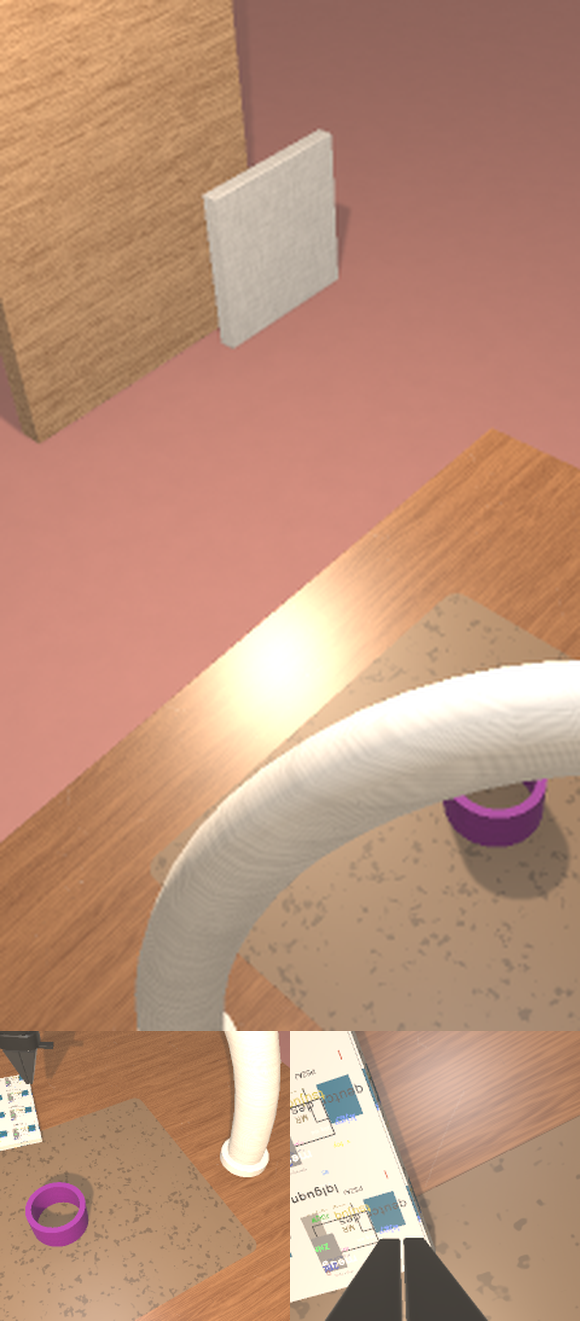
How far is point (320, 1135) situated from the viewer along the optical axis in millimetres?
231

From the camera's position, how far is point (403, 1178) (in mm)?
242

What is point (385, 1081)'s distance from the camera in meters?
0.233

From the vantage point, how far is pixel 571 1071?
0.235 m

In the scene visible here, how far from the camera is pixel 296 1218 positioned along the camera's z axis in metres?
0.248
